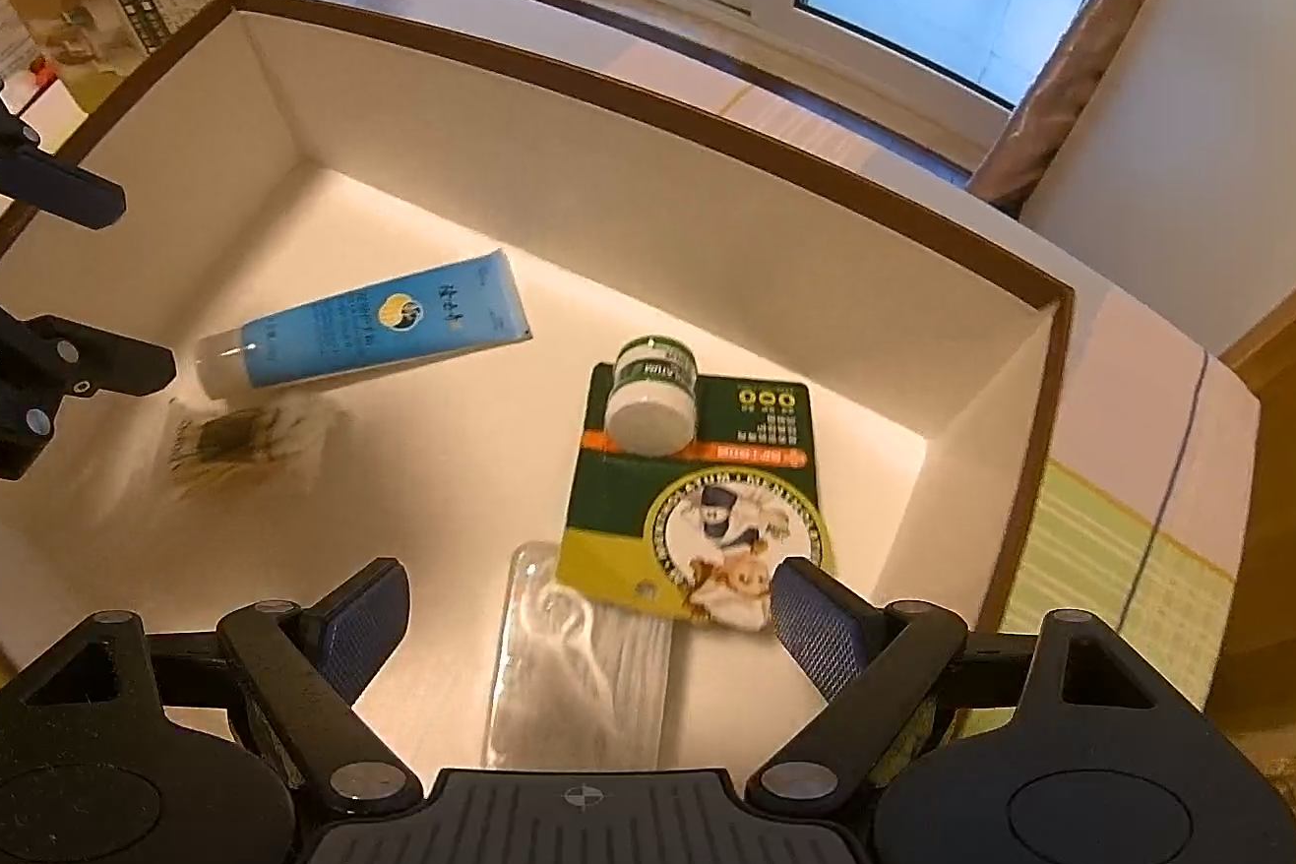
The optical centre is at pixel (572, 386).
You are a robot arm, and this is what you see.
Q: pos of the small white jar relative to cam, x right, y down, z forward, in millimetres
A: 26, 4, 247
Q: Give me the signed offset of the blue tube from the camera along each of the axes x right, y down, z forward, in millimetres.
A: -81, -26, 294
